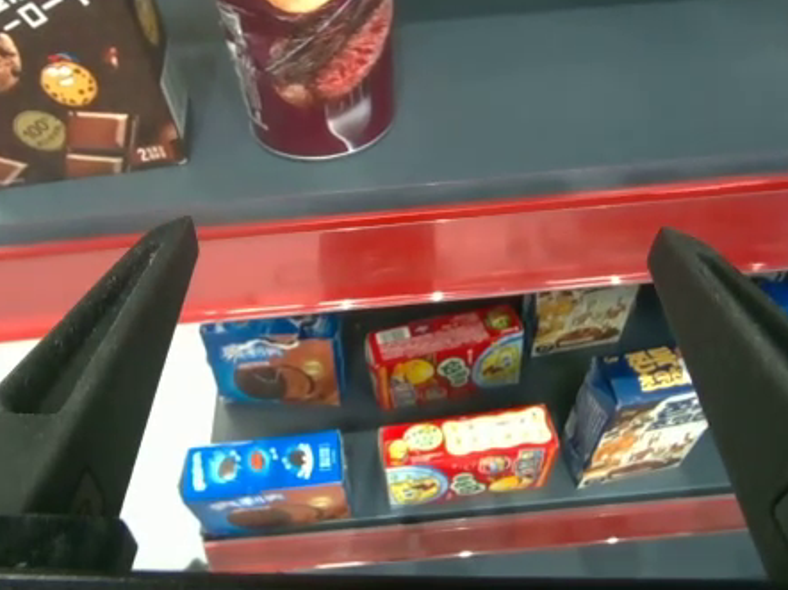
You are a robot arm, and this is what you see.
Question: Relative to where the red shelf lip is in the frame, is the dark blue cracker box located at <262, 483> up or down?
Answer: down

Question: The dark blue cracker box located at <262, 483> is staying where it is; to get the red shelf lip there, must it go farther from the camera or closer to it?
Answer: farther

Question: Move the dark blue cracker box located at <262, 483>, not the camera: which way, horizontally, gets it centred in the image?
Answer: right

